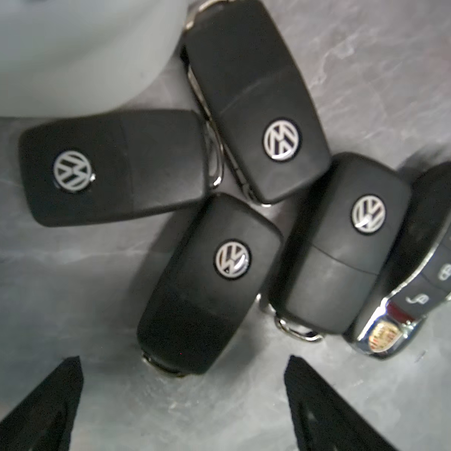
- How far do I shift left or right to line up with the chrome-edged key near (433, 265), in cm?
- 8.8 centimetres right
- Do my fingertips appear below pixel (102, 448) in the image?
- no
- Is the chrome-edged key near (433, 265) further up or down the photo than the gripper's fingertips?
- up
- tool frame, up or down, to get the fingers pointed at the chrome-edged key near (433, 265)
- up
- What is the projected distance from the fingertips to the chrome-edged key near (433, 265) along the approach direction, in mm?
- approximately 12 millimetres
